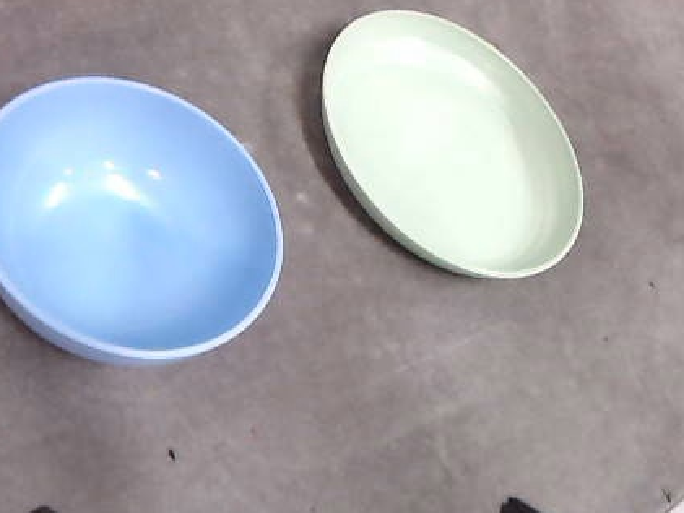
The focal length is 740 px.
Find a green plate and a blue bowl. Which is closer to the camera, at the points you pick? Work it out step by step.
Green plate: pixel (452, 150), depth ≈ 50.4 cm
Blue bowl: pixel (124, 216), depth ≈ 36.3 cm
Depths: 36.3 < 50.4
Closer: blue bowl
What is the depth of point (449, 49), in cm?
52.0
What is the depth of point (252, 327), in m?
0.386
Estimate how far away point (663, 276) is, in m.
0.557
